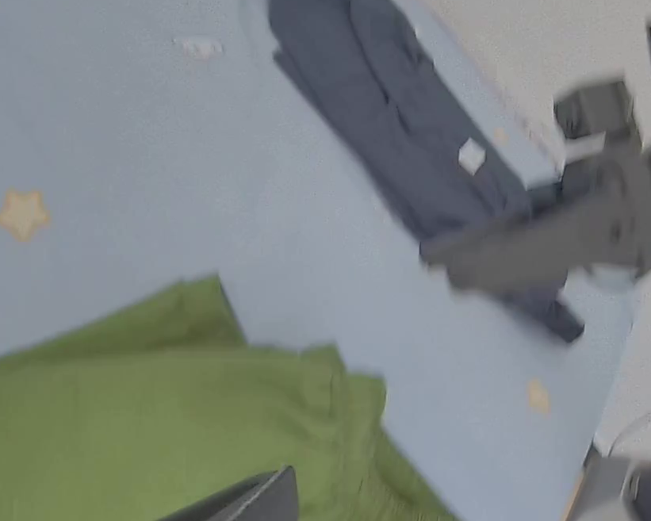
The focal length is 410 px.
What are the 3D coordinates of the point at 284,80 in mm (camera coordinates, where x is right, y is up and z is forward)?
(-51, 188, 433)

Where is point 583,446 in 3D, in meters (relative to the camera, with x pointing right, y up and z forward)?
(0.254, -0.201, 0.345)

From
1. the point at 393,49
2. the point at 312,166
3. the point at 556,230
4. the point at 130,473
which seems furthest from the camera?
the point at 393,49

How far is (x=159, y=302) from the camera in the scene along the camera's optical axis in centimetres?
24.5

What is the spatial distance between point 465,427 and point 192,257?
24.6 centimetres

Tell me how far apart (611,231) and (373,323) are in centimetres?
22.1

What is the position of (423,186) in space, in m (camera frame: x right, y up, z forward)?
(0.100, 0.079, 0.425)

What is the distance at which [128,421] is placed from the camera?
0.21 m

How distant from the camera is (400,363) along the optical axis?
1.050 ft

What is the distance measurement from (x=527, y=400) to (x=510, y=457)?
0.07 metres

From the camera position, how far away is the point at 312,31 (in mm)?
487

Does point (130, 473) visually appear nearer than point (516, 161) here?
Yes

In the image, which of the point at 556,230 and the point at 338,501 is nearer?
the point at 556,230

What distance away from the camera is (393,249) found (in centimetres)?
38.0

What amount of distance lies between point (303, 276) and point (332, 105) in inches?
8.33

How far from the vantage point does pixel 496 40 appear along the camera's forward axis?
683mm

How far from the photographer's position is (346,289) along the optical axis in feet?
1.10

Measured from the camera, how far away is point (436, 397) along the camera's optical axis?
316 mm

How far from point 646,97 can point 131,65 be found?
0.72 meters

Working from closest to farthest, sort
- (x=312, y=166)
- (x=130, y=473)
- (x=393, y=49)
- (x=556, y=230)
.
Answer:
1. (x=556, y=230)
2. (x=130, y=473)
3. (x=312, y=166)
4. (x=393, y=49)

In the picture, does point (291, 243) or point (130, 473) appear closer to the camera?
point (130, 473)

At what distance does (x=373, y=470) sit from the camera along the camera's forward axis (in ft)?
0.84

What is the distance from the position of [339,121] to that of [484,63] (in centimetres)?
46.7
